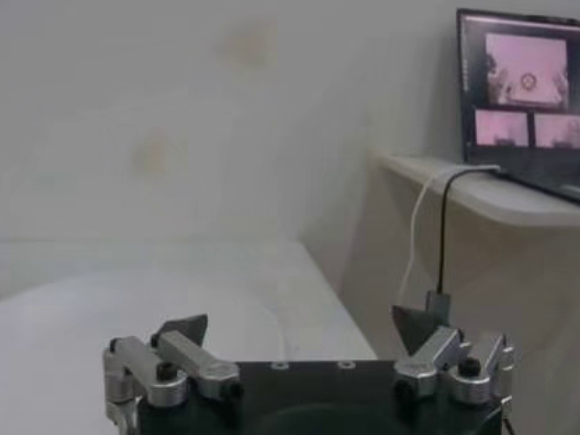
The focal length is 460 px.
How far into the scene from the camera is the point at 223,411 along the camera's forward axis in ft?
0.466

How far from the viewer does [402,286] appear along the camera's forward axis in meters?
0.898

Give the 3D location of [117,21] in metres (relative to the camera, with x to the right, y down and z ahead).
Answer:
(-0.260, -0.295, 0.681)

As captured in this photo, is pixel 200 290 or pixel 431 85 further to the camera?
pixel 431 85

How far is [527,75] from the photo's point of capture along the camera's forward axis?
0.775 meters

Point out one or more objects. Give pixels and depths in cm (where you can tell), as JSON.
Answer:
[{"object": "table", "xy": [112, 262]}, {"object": "side desk", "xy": [527, 198], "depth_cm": 52.8}]

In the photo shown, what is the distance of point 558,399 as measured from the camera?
3.334 feet

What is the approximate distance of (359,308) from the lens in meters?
0.892

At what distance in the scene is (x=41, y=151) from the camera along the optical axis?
703 mm

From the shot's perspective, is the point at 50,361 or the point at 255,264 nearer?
the point at 50,361

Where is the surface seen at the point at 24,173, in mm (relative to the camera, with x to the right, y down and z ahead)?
(-416, -69, 706)

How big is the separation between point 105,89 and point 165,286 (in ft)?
1.113

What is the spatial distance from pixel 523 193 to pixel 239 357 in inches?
14.98

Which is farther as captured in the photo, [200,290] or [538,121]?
[538,121]

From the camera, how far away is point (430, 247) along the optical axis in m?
0.885

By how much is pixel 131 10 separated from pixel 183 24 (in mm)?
78

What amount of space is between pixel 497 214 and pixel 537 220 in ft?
0.127

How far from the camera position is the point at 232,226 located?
797 millimetres
